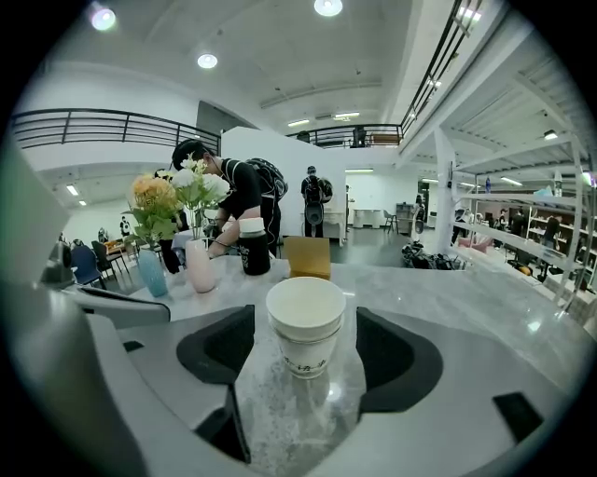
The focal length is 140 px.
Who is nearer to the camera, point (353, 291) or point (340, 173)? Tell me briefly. Point (353, 291) is closer.
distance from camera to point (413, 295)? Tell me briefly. About 0.25 m.
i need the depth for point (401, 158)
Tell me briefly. About 3.47 m.
